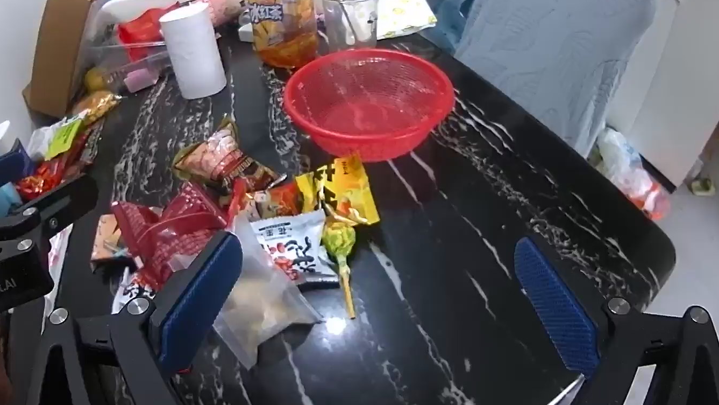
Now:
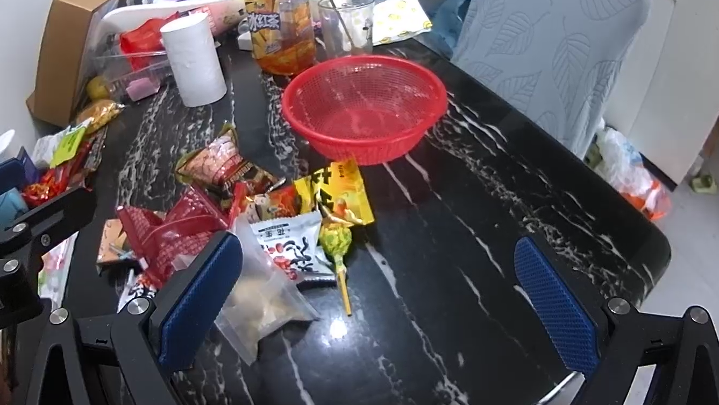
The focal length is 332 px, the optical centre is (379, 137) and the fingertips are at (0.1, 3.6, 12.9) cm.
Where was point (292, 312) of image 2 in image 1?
[294, 315]
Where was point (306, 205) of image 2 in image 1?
[308, 203]
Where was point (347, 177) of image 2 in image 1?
[351, 174]
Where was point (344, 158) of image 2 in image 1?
[347, 154]
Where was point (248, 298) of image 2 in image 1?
[247, 301]
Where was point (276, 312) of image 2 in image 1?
[276, 315]
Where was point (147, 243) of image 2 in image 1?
[142, 241]
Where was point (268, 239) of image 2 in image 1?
[269, 239]
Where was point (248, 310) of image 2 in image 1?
[248, 313]
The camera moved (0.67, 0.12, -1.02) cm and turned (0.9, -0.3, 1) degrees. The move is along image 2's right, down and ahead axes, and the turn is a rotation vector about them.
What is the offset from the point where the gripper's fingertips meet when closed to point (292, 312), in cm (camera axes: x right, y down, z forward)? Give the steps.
Same point in image 1: (294, 315)
Lens distortion: large, but it mostly cancels out here
Corrected for the turn = (294, 315) rotated by (-0.9, 0.3, -1) degrees = (298, 323)
Shift in y = 323 - 312 = 11 px
Pixels from centre = 323 - 137 = 186 px
Depth = (focal length * move down - pixels from centre * move ahead) / shift = (332 * 0.12 - 186 * (-1.02)) / 11 = (39.84 - (-189.72)) / 11 = 229.56 / 11 = 20.9 cm
Right of the camera: about -6.2 cm
Down from the camera: about 12.6 cm
From the fingertips = (right, down, depth) - fingertips = (-6.2, 12.6, 20.9) - (0.1, 3.6, 12.9) = (-6.3, 9.0, 8.0) cm
Is that point where the fingertips would close? no
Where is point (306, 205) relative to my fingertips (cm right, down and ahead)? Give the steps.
Same point in image 1: (308, 203)
Lens distortion: small
Corrected for the turn = (308, 203) rotated by (-0.9, 0.3, -1) degrees = (311, 210)
Shift in x = 311 - 306 = 5 px, too small to triangulate
Depth: about 28.7 cm
Right of the camera: about -6.5 cm
Down from the camera: about 6.1 cm
From the fingertips = (right, down, depth) - fingertips = (-6.5, 6.1, 28.7) - (0.1, 3.6, 12.9) = (-6.6, 2.5, 15.8) cm
Is that point where the fingertips would close? no
